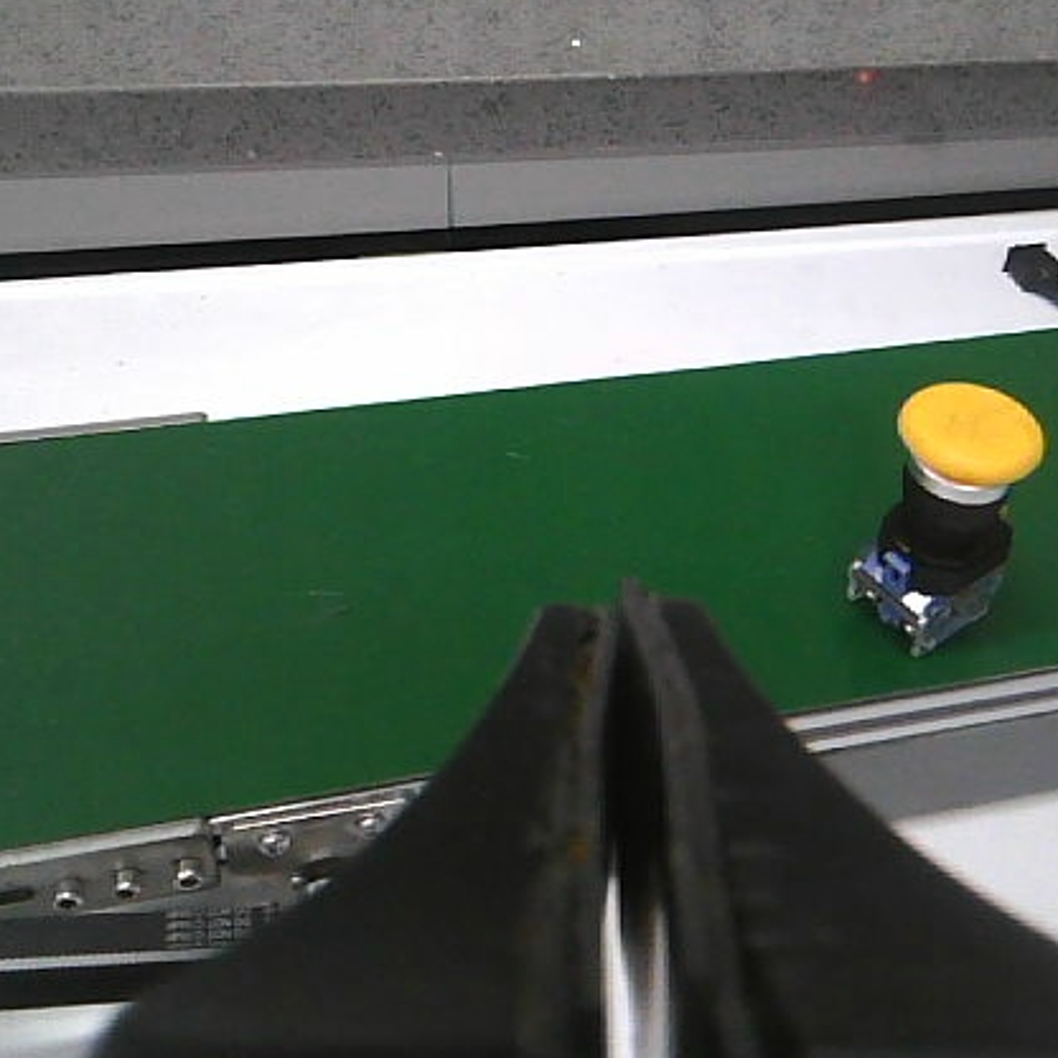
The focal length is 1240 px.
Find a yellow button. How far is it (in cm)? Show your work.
Location: (967, 431)
Edge pixels: (900, 411), (1040, 457)
Size in the image = √((1040 − 900)² + (457 − 411)²) = 147 px
Actual size ≈ 3.8 cm
Depth = focal length × actual size / size in the image = 1240 × 3.8 / 147 = 32.1 cm
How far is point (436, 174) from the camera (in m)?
0.594
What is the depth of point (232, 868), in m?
0.319
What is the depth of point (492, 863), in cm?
7.1
